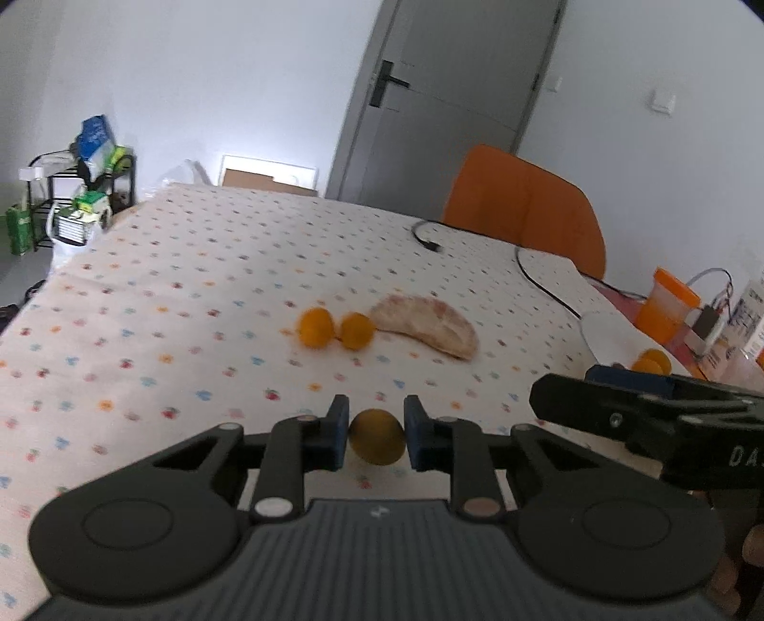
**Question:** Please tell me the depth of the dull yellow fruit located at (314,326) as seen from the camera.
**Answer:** about 0.221 m

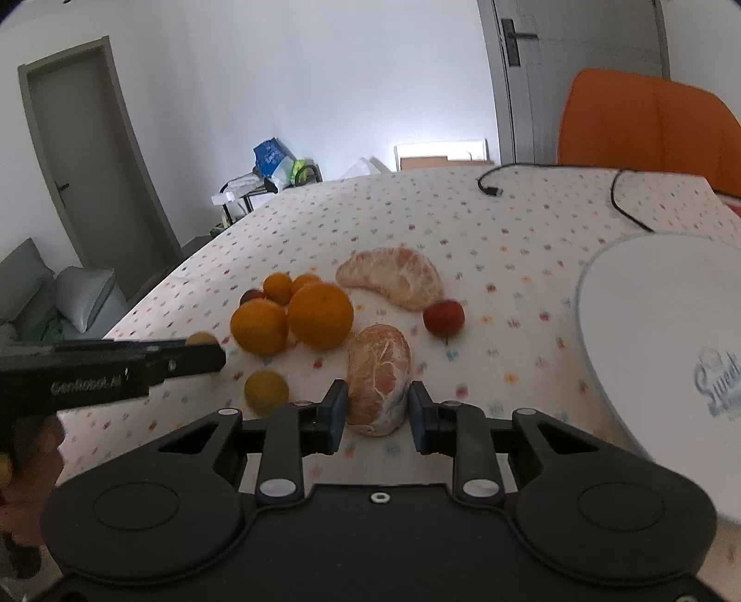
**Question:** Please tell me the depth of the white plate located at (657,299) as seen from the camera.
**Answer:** about 0.165 m

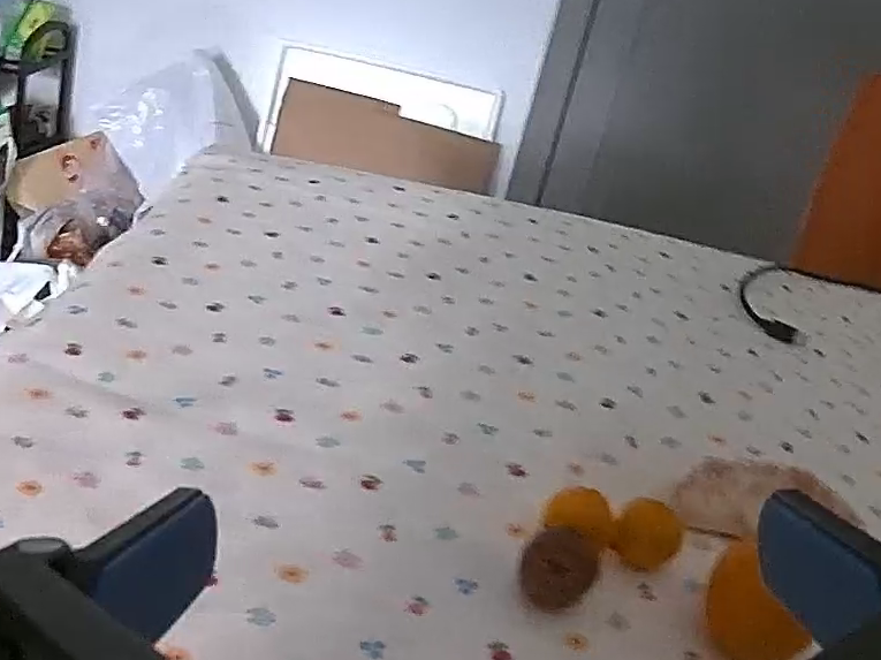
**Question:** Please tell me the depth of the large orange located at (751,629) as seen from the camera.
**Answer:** about 0.248 m

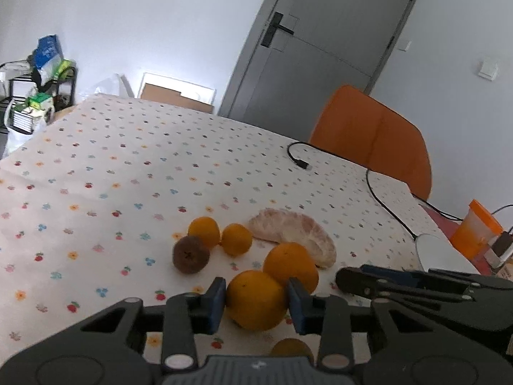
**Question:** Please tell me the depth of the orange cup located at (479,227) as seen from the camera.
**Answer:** about 0.420 m

